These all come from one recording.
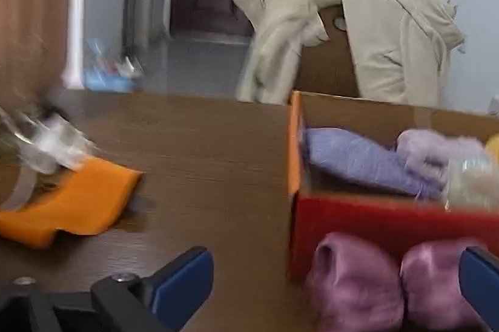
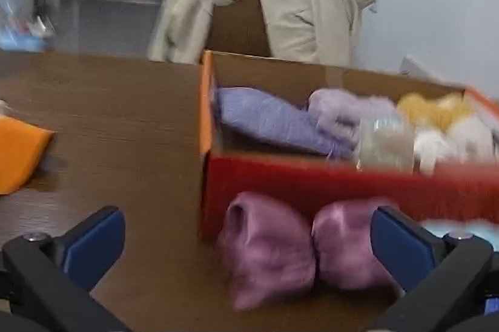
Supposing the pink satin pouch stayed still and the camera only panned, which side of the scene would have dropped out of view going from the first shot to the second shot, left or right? Left
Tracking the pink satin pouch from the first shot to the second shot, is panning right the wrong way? Yes
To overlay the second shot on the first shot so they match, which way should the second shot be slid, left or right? Right
